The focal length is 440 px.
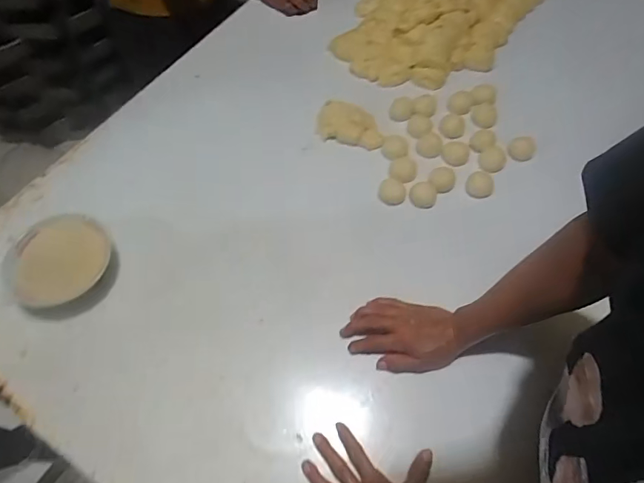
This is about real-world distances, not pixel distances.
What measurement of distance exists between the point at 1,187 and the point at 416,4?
6.145 feet

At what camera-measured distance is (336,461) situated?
590 mm

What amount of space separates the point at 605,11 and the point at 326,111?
749 mm

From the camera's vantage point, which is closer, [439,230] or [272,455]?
[272,455]

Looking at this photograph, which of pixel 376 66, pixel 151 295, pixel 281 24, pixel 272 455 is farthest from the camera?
pixel 281 24

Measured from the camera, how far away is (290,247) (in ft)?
2.74

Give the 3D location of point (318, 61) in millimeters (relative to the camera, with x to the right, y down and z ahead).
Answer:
(-9, -471, 1149)

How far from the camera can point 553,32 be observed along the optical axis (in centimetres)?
101.0

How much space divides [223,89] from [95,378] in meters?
0.72

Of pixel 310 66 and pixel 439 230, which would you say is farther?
pixel 310 66

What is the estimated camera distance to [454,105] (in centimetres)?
89.3

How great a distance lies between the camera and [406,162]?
0.85m

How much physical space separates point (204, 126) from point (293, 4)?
36.9 cm

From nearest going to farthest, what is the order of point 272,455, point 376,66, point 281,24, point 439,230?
point 272,455
point 439,230
point 376,66
point 281,24

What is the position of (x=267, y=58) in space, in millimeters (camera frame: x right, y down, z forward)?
(-140, -472, 1132)

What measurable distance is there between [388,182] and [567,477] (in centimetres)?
54.2

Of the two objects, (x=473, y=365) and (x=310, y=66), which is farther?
(x=310, y=66)

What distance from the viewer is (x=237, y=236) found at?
0.82 meters

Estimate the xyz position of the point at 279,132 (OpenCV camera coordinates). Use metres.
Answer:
(-0.118, -0.306, 1.237)

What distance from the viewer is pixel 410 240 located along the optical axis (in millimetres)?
843

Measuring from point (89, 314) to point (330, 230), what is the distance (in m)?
0.44

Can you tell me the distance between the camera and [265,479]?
1.938 ft

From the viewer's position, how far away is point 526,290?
21.41 inches
